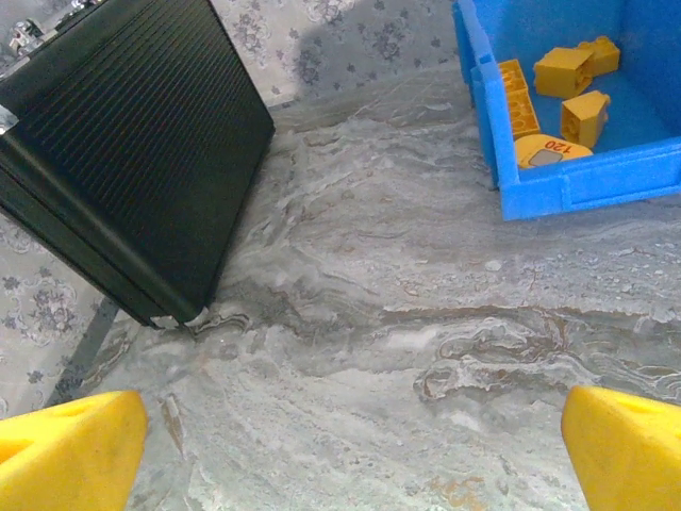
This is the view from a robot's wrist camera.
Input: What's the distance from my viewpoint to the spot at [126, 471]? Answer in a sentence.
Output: Its depth is about 86 millimeters.
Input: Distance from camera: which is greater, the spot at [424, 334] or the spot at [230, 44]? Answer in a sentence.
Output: I think the spot at [230, 44].
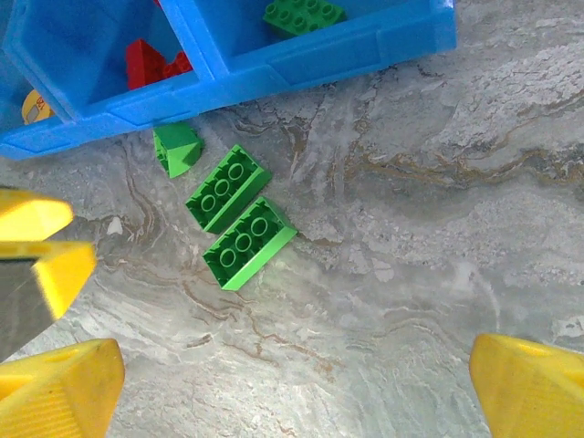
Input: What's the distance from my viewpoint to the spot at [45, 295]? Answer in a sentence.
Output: Its depth is about 168 millimeters.
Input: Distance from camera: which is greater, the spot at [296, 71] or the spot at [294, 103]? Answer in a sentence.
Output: I think the spot at [294, 103].
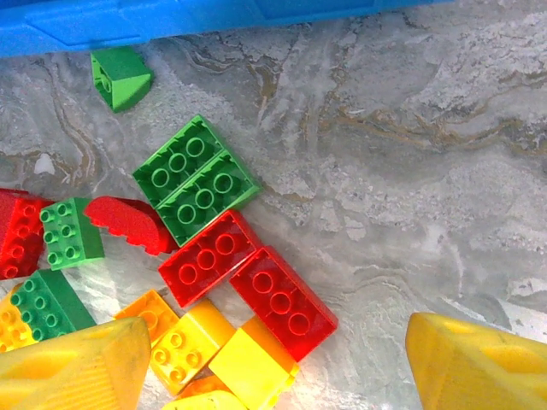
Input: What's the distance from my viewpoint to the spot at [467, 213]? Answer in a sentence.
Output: Its depth is about 196 millimeters.
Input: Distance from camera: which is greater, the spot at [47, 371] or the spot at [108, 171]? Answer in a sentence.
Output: I think the spot at [108, 171].
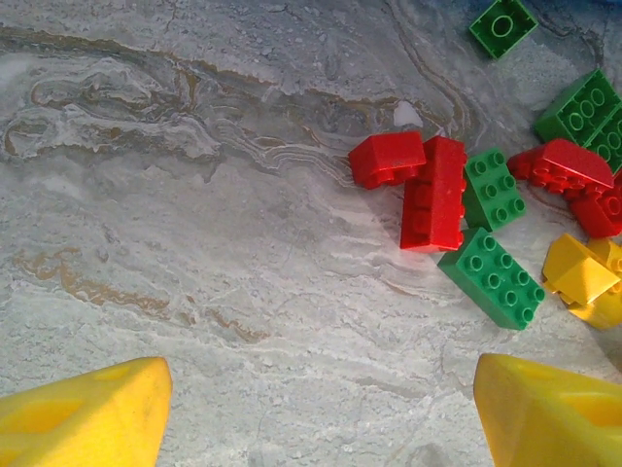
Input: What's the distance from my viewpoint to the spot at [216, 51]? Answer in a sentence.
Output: Its depth is about 215 millimeters.
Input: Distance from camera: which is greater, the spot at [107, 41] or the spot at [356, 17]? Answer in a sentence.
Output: I think the spot at [356, 17].
